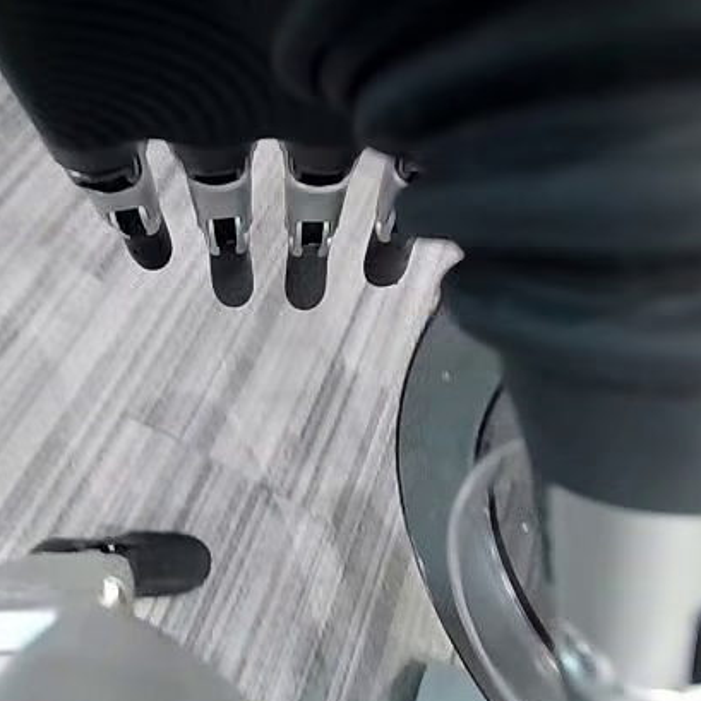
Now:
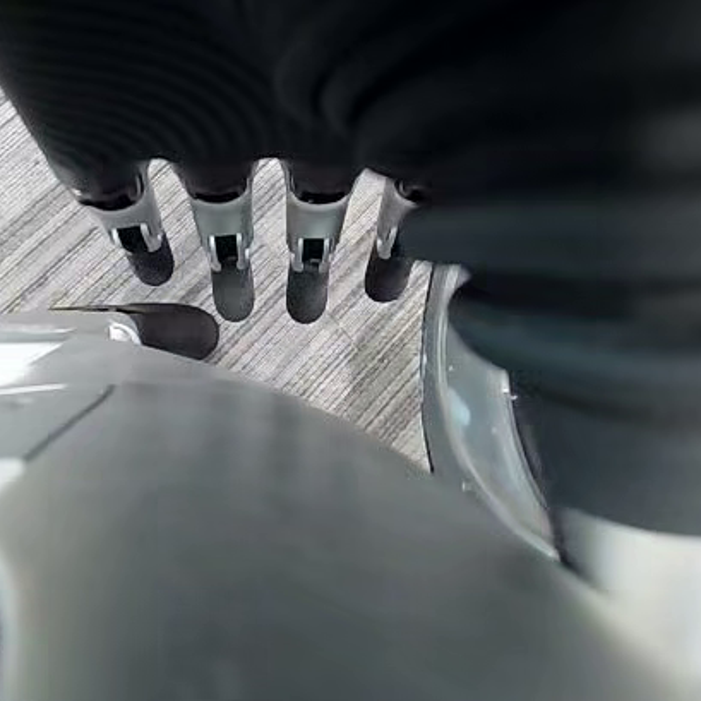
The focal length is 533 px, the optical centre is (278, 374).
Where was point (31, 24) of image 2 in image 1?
on the gripper
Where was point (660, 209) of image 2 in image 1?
on the gripper
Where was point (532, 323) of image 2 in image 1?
on the gripper
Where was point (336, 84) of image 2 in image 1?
on the gripper
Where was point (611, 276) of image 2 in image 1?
on the gripper
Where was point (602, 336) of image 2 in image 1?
on the gripper
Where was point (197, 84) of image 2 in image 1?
on the gripper
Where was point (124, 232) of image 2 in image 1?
on the gripper
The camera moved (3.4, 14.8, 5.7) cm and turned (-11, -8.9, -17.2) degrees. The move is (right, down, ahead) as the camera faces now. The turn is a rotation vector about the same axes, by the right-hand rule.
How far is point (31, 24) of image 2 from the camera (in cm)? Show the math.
In image 1: it moves with the camera, so can't triangulate
Depth ≈ 6.7 cm
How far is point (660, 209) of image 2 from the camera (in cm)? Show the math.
In image 1: it moves with the camera, so can't triangulate
Depth ≈ 5.0 cm
